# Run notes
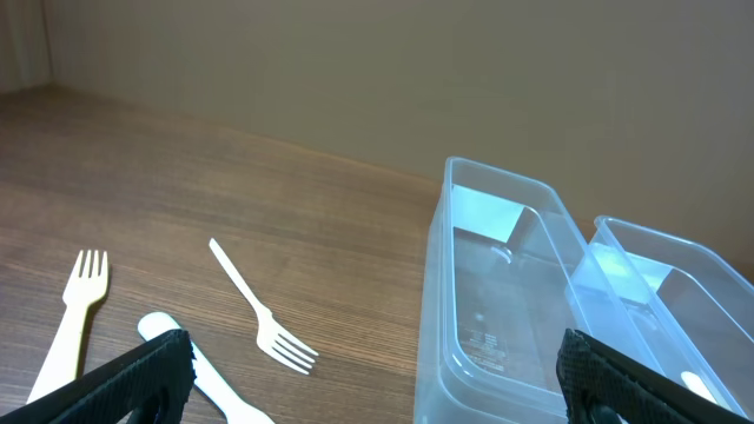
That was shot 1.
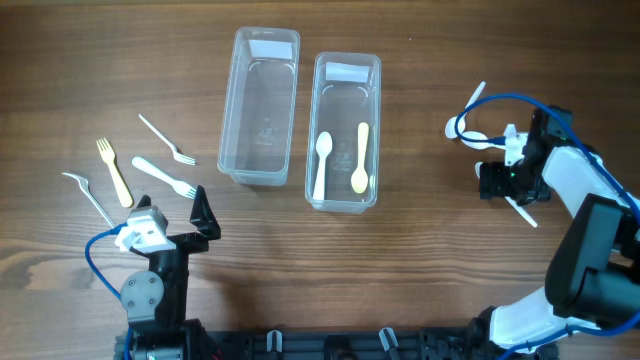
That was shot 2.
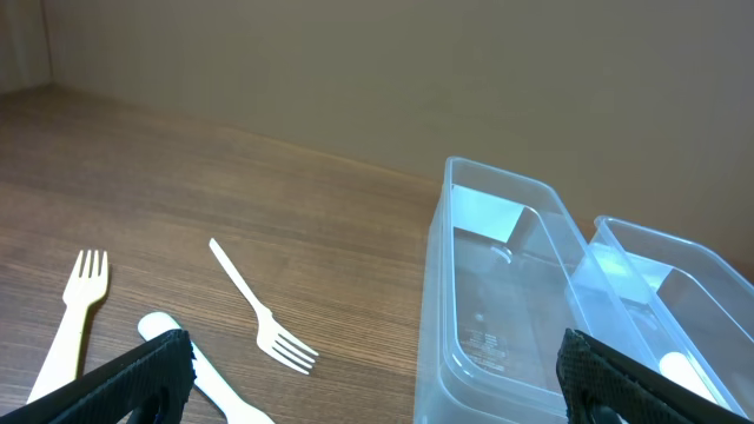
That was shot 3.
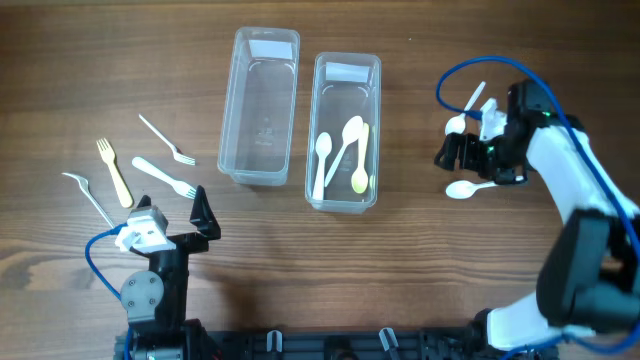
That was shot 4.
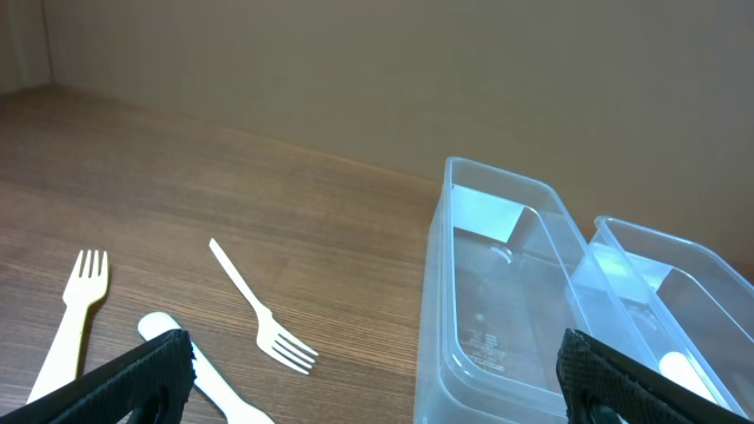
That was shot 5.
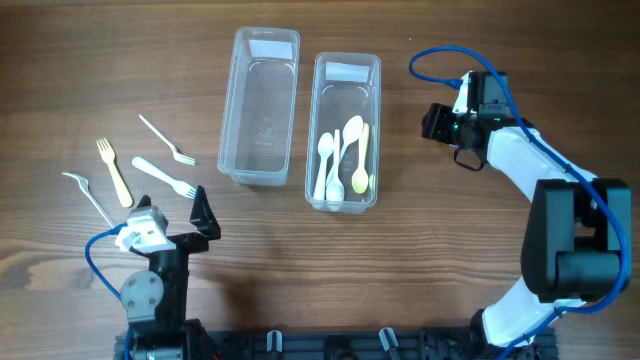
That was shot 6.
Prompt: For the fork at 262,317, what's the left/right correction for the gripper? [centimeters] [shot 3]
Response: 9.4 cm to the left

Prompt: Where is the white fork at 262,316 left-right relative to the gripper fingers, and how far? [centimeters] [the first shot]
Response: 9.4 cm to the left

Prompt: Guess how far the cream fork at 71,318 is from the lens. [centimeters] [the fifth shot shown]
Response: about 26.4 cm

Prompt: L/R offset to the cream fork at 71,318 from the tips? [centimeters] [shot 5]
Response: 21.4 cm to the left

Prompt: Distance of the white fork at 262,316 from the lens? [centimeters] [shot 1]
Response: about 31.1 cm

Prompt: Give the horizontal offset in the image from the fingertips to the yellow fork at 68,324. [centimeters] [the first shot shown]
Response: 21.1 cm to the left

